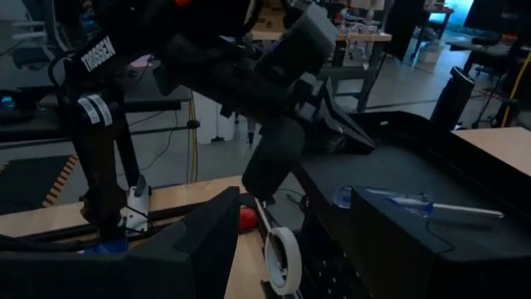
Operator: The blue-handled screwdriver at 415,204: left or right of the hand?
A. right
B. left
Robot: A. right
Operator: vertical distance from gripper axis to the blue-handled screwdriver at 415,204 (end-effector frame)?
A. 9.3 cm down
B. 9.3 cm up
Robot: A. 9.3 cm down
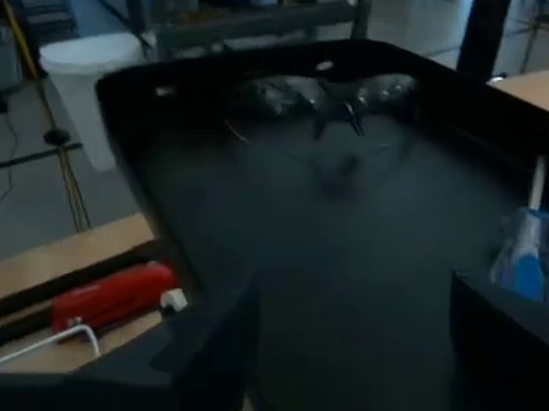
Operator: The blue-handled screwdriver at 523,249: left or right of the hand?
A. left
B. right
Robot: B. right
